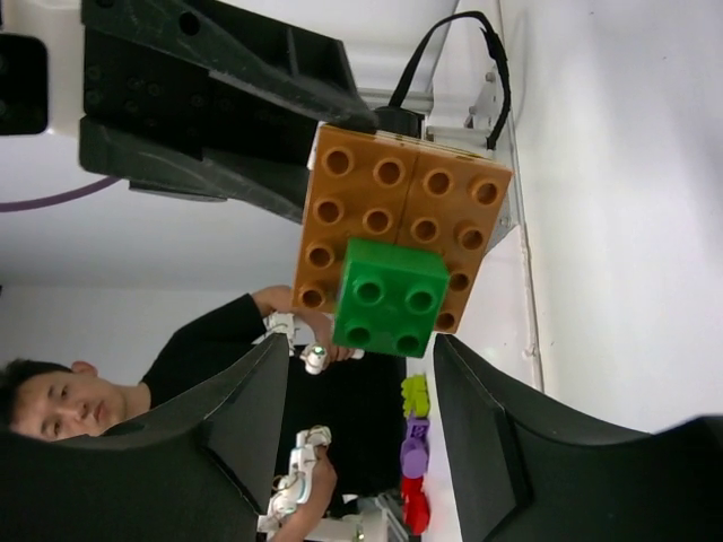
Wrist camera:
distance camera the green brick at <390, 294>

134 mm

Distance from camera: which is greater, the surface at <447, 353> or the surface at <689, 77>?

the surface at <689, 77>

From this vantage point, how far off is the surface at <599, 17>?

318 mm

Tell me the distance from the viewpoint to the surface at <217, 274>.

2114 mm

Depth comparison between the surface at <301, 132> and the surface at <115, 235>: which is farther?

the surface at <115, 235>

